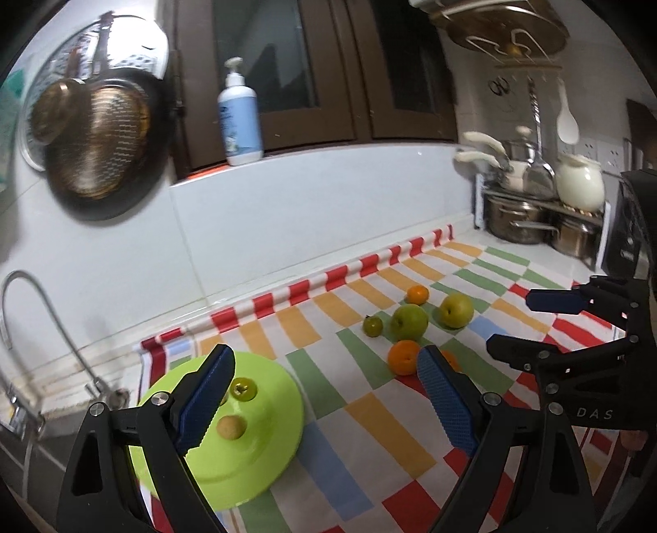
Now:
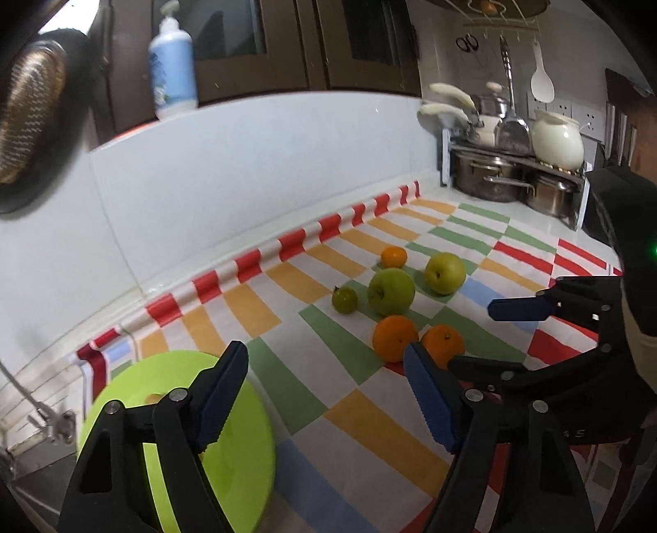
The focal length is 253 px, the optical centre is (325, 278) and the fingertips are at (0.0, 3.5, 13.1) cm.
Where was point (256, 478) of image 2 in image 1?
[286, 443]
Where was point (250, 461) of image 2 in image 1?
[284, 432]
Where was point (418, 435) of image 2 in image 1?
[410, 429]
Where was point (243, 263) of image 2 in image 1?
[295, 290]
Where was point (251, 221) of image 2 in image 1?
[304, 256]
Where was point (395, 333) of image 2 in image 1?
[405, 354]
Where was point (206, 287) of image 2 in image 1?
[262, 305]
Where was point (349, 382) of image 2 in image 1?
[366, 387]
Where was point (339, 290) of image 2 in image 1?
[370, 318]
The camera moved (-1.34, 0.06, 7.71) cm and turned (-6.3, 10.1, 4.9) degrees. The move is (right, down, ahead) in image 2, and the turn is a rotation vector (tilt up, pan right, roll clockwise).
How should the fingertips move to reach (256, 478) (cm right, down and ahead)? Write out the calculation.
In image 1: (286, 443)
Lens distortion: too large to triangulate
Estimated depth: about 12.5 cm
Right of the camera: about -4.7 cm
Down from the camera: about 13.4 cm
Offset = (right, down, depth) - fingertips = (-4.7, 13.4, 12.5) - (0.0, 3.5, 13.1) = (-4.7, 9.9, -0.6) cm
Between the fingers? no
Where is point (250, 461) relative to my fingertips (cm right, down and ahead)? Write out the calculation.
In image 1: (284, 432)
Lens distortion: too large to triangulate
Estimated depth: about 13.7 cm
Right of the camera: about -5.3 cm
Down from the camera: about 12.8 cm
Offset = (right, down, depth) - fingertips = (-5.3, 12.8, 13.7) - (0.0, 3.5, 13.1) = (-5.3, 9.3, 0.6) cm
Between the fingers? no
